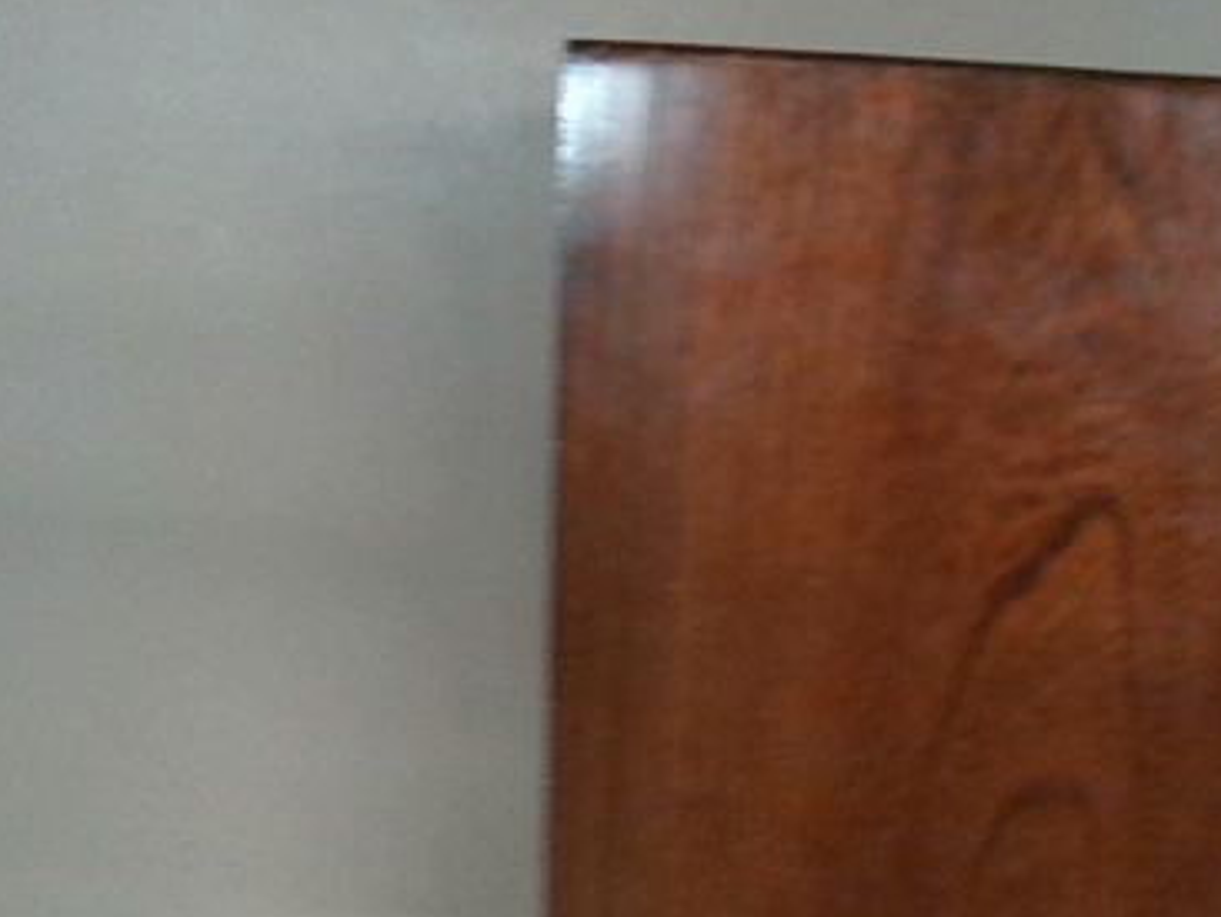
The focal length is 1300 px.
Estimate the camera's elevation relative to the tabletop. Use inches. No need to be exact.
about 23 inches
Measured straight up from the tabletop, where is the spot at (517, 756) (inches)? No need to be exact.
about 0 inches
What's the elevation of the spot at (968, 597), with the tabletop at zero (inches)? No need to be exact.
about 8 inches
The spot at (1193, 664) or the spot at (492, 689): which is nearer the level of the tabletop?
the spot at (492, 689)
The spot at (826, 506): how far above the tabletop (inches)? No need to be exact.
about 8 inches
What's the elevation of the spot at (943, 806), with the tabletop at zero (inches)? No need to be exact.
about 8 inches
